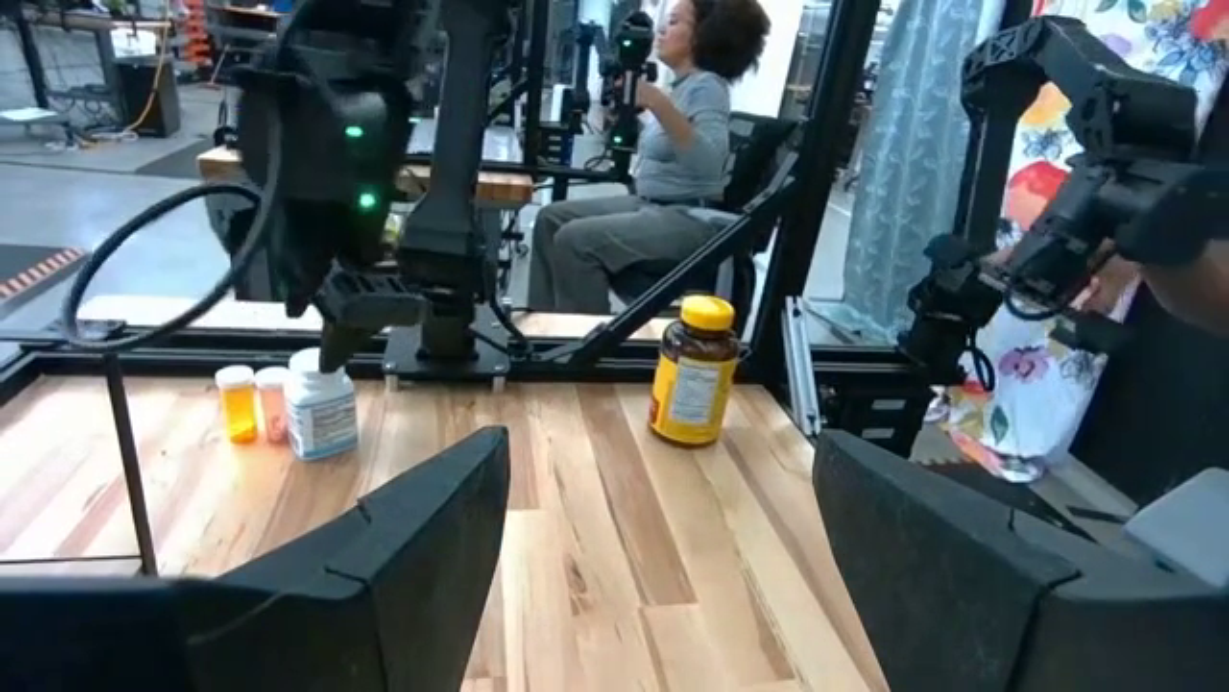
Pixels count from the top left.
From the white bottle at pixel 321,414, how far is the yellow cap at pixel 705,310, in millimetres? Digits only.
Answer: 332
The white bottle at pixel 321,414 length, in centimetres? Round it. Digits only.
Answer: 9
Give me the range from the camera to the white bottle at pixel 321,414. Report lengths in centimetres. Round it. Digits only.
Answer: 49
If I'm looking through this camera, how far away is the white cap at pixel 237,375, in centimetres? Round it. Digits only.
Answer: 51
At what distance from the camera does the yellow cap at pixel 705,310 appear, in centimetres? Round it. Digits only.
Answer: 56
